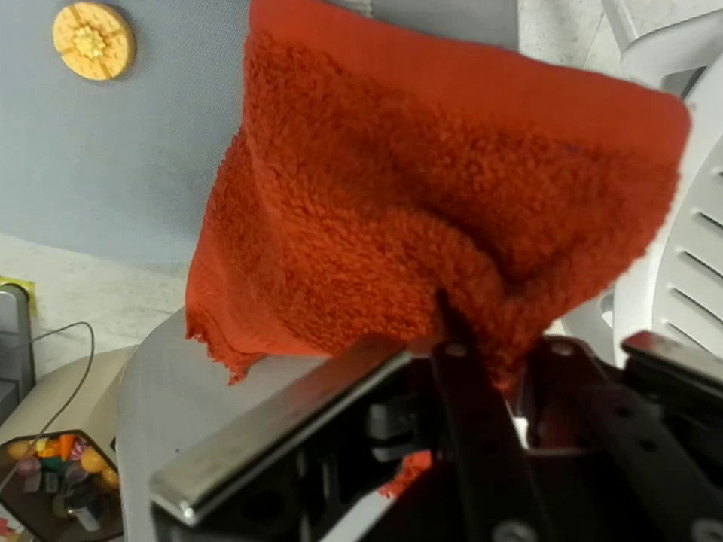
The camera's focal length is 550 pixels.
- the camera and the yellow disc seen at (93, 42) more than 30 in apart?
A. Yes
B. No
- B
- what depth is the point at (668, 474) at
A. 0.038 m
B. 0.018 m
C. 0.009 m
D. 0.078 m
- D
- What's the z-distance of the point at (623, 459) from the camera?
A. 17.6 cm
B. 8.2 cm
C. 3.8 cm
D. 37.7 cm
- B
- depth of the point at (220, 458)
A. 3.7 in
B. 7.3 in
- A
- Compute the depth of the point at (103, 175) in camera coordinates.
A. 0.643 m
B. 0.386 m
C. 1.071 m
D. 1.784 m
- A
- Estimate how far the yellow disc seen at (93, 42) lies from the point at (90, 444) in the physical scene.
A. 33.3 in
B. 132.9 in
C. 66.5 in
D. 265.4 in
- A
